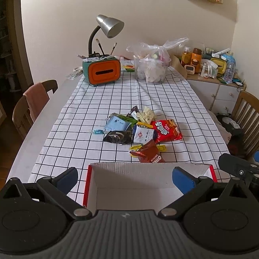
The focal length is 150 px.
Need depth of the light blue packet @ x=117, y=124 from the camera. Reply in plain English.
Around 517mm.
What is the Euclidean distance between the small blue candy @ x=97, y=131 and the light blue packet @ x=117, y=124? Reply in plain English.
roughly 72mm
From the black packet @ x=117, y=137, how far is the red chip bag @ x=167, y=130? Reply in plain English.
approx 171mm
